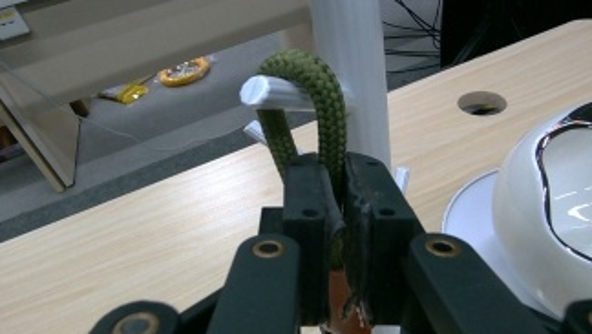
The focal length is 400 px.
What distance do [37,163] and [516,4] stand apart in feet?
5.562

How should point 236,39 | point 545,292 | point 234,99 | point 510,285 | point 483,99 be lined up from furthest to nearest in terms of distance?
point 234,99, point 236,39, point 483,99, point 510,285, point 545,292

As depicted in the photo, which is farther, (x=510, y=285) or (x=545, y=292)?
(x=510, y=285)

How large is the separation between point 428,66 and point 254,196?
151.7 cm

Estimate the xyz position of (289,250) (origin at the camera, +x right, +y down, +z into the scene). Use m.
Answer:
(-0.001, 0.015, 0.070)

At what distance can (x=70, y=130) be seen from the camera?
5.627 ft

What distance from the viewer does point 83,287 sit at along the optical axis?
1.084ft

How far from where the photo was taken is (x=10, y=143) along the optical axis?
5.648 ft

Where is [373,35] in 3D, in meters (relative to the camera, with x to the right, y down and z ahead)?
(0.023, -0.038, 0.115)

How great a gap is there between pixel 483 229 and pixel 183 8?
1369mm

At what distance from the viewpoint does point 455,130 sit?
40.6 centimetres

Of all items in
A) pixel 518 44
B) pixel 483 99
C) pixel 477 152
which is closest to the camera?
pixel 477 152

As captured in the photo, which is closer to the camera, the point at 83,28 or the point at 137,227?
the point at 137,227

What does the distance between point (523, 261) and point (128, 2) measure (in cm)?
140.6

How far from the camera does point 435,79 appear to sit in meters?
0.492

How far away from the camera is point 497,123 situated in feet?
1.325

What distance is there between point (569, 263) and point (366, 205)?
0.491 ft

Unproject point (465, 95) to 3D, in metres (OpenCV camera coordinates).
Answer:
(0.195, -0.082, 0.452)

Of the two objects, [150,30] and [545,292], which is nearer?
[545,292]

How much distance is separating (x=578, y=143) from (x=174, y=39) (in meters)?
1.422

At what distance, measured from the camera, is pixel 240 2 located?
1.482 meters

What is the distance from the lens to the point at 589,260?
0.173 m

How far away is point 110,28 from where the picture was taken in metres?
1.307
